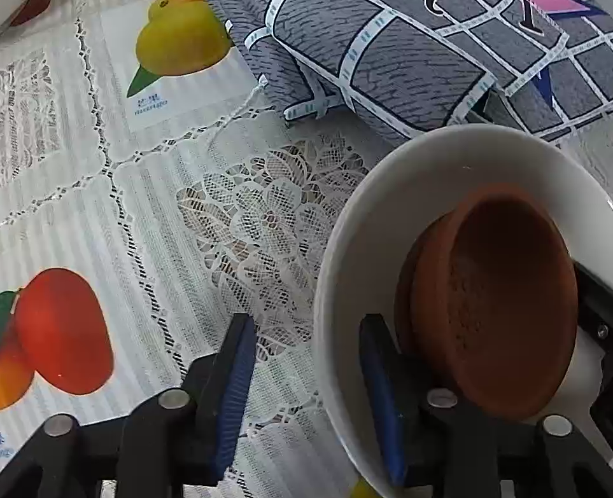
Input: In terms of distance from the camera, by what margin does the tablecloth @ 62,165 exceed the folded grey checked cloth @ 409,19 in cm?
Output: 3.5
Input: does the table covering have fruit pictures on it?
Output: yes, it does
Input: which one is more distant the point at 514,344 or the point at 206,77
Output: point at 206,77
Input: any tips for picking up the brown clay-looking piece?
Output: Grip it gently by the rim, since it looks like it could chip or crack.
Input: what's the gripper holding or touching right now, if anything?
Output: It doesn't look to be holding anything, but its open fingers are on either side of the white dish's rim.
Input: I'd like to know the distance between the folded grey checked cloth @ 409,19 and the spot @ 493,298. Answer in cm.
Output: 10.0
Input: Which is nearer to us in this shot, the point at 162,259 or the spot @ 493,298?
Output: spot @ 493,298
